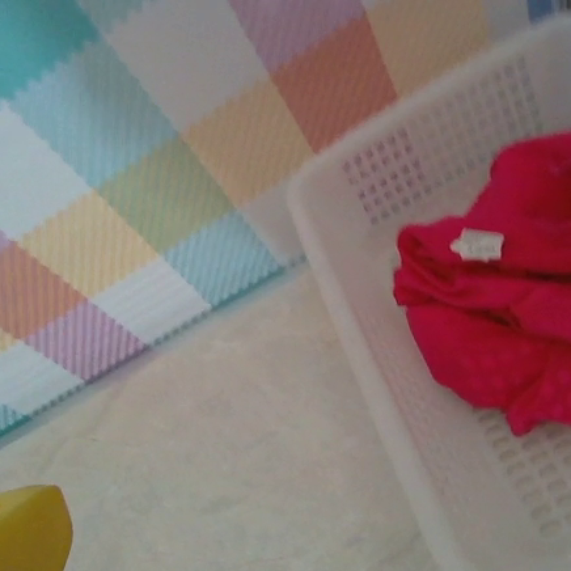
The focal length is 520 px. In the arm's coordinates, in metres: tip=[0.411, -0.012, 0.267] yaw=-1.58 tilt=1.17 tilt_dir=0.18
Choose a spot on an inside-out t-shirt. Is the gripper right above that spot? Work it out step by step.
Inside-out t-shirt: pixel (558, 288)
Spot straight below the gripper: below the picture
Offset right in the picture ≈ 0.070 m
Offset up in the picture ≈ 0.152 m
Picture right, in the arm's axes = (cos(yaw), sin(yaw)) = (cos(-1.58), sin(-1.58)) = (-0.009, -1.000)
Picture up, in the arm's axes = (-sin(yaw), cos(yaw)) = (1.000, -0.009)
Move = offset right * picture right + offset up * picture up = 0.070 * (-0.009, -1.000) + 0.152 * (1.000, -0.009) = (0.151, -0.071) m
New position = tip + move = (0.411, -0.012) + (0.151, -0.071) = (0.562, -0.083) m
Distance to move = sqrt(0.151^2 + (-0.071)^2) = 0.167 m
Lined up (within 0.02 m)? 0.167 >= 0.02, so no
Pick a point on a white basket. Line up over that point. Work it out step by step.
White basket: pixel (427, 157)
Spot straight below the gripper: below the picture
Offset right in the picture ≈ 0.016 m
Offset up in the picture ≈ 0.342 m
Picture right, in the arm's axes = (cos(yaw), sin(yaw)) = (cos(-1.58), sin(-1.58)) = (-0.009, -1.000)
Picture up, in the arm's axes = (-sin(yaw), cos(yaw)) = (1.000, -0.009)
Move = offset right * picture right + offset up * picture up = 0.016 * (-0.009, -1.000) + 0.342 * (1.000, -0.009) = (0.342, -0.019) m
New position = tip + move = (0.411, -0.012) + (0.342, -0.019) = (0.753, -0.031) m
Distance to move = sqrt(0.342^2 + (-0.019)^2) = 0.343 m
Lined up before moving (within 0.02 m)? 0.343 >= 0.02, so no
